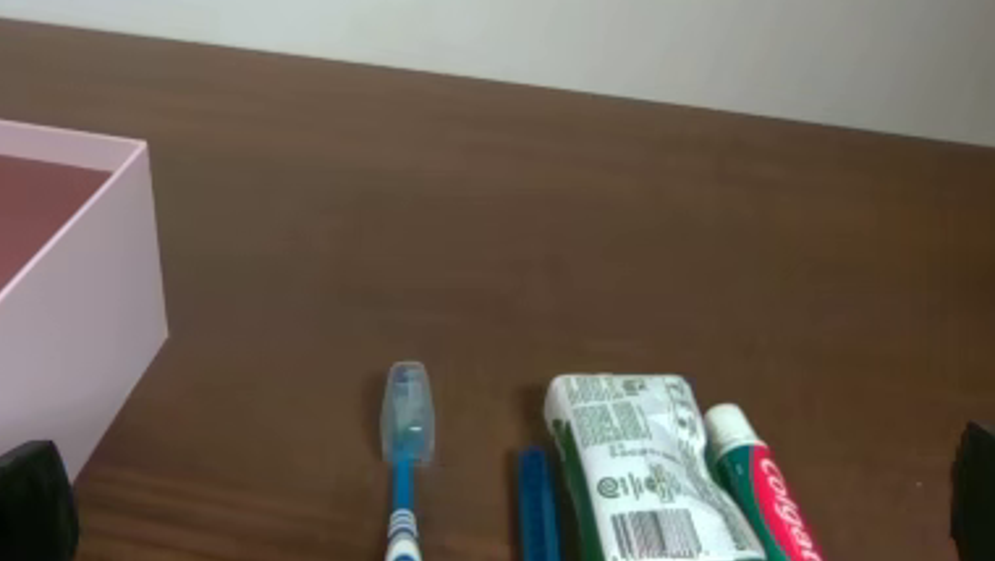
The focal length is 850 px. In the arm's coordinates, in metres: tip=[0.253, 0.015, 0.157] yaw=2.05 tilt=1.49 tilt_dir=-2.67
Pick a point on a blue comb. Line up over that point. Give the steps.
Blue comb: pixel (535, 504)
Spot straight below the gripper: below the image
Gap right in the image ≈ 0.035 m
Gap up in the image ≈ 0.133 m
Image right, in the arm's axes = (cos(yaw), sin(yaw)) = (cos(2.05), sin(2.05)) = (-0.461, 0.887)
Image up, in the arm's axes = (-sin(yaw), cos(yaw)) = (-0.887, -0.461)
Move = gap right · image right + gap up · image up = 0.035 · (-0.461, 0.887) + 0.133 · (-0.887, -0.461) = (-0.134, -0.030) m
Target = tip + move = (0.253, 0.015) + (-0.134, -0.030) = (0.119, -0.015) m
Distance to move = √((-0.134)² + (-0.030)²) = 0.137 m
Lined up before the move (within 0.02 m)? 0.137 ≥ 0.02, so no
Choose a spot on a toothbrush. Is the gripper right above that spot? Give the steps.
Toothbrush: pixel (409, 412)
Spot straight below the gripper: below the image
Gap right in the image ≈ -0.011 m
Gap up in the image ≈ 0.159 m
Image right, in the arm's axes = (cos(yaw), sin(yaw)) = (cos(2.05), sin(2.05)) = (-0.461, 0.887)
Image up, in the arm's axes = (-sin(yaw), cos(yaw)) = (-0.887, -0.461)
Move = gap right · image right + gap up · image up = -0.011 · (-0.461, 0.887) + 0.159 · (-0.887, -0.461) = (-0.136, -0.083) m
Target = tip + move = (0.253, 0.015) + (-0.136, -0.083) = (0.117, -0.068) m
Distance to move = √((-0.136)² + (-0.083)²) = 0.159 m
Lined up (within 0.02 m)? 0.159 ≥ 0.02, so no
